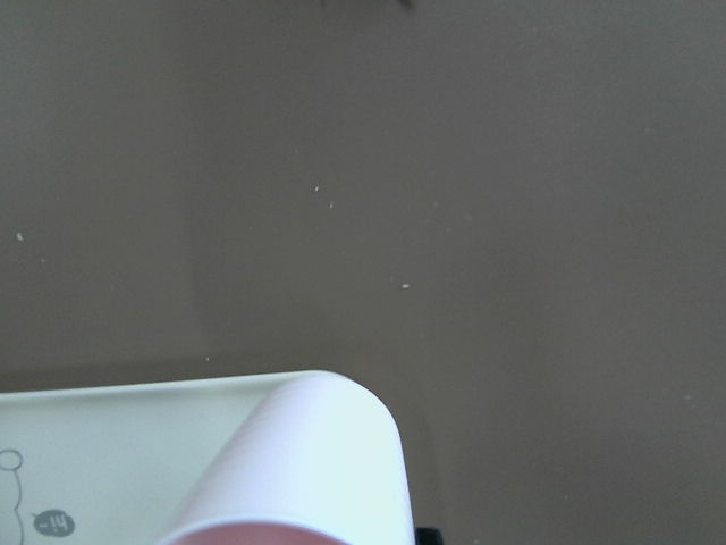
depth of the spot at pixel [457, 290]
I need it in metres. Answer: 0.234
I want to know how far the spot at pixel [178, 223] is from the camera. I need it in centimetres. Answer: 26.3
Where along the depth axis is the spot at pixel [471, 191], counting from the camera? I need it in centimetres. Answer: 22.9
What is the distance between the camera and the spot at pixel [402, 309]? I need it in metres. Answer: 0.241
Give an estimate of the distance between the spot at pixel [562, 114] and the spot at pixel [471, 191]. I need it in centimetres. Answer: 4.8
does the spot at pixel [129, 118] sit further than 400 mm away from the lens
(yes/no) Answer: No
